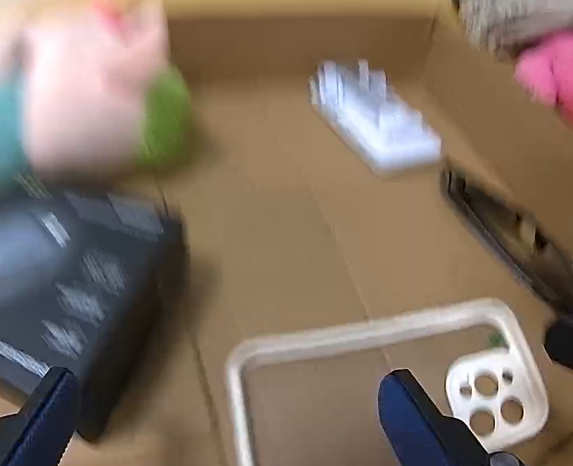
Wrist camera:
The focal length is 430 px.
How far from the camera would you say pixel (425, 416) is (inches)? A rough figure will do.
3 inches

How far from the camera would you say pixel (327, 457) is (inches)? A rough figure will do.
6 inches

How far from the camera would you say pixel (10, 298) is (inches)? A rough figure will do.
5 inches

How far from the camera would you say pixel (304, 132) is (inches)? A rough figure will do.
12 inches

How far from the camera would you say pixel (204, 367) is (inches)? A rough figure will do.
7 inches

How far from the camera would you say pixel (436, 387) is (inches)? A rough figure will do.
8 inches

Please report the distance between the lens and pixel (77, 363). Use inches. A rough figure will do.
5 inches

